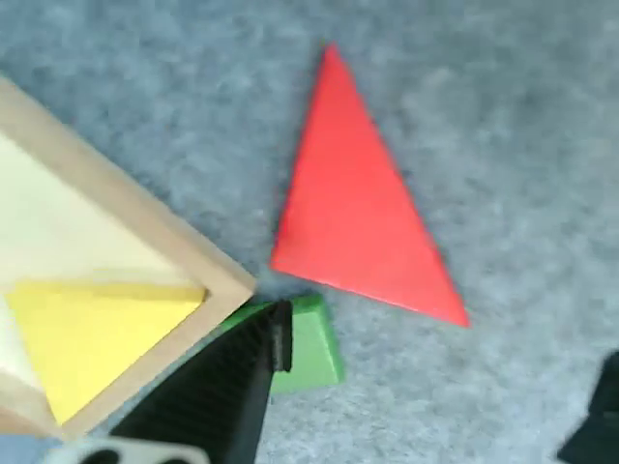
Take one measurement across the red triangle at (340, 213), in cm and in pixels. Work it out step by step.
True span ≈ 4.4 cm
Endpoints: (276, 245), (402, 183)
Span in pixels = √((402 - 276)² + (245 - 183)²) = 140 px
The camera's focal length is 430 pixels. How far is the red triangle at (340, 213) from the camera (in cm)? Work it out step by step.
Distance = focal length · true span / span in pixels = 430 · 4.4 / 140 = 13.5 cm
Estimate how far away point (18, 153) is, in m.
0.129
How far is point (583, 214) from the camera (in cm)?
13.5
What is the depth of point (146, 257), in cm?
14.4
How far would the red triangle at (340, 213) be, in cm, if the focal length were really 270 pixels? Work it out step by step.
Distance = focal length · true span / span in pixels = 270 · 4.4 / 140 = 8.5 cm
